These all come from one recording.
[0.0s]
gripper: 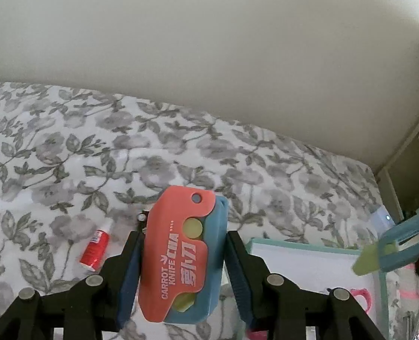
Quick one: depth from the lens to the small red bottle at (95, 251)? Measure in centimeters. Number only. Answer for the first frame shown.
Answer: 24.3
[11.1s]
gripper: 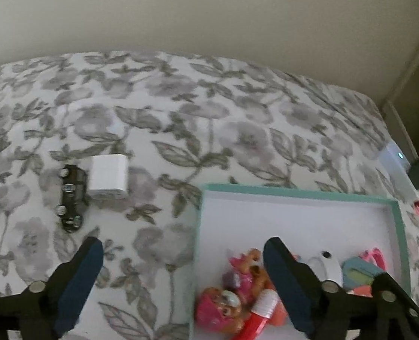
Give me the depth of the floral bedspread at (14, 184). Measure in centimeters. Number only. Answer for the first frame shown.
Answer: 27.9
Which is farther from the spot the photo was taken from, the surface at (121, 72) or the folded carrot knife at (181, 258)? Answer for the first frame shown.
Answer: surface at (121, 72)
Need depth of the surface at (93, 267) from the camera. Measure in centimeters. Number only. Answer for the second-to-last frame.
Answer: 23.1
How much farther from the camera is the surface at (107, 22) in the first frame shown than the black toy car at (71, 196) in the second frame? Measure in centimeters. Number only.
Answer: 19.3
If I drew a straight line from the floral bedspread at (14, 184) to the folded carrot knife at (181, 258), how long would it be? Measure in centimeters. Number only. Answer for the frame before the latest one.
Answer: 35.3
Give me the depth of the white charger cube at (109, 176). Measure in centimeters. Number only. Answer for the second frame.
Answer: 21.8
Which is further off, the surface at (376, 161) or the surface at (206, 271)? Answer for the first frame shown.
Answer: surface at (376, 161)
